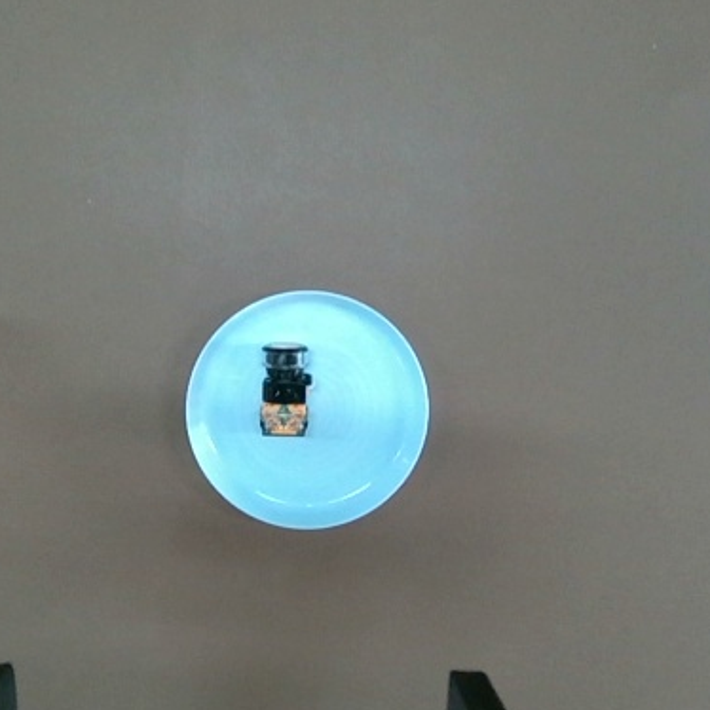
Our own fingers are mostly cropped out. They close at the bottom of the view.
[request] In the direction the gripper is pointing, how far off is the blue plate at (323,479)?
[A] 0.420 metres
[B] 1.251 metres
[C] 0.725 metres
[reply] [A]
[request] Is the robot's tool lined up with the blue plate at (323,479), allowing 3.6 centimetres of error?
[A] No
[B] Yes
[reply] [A]
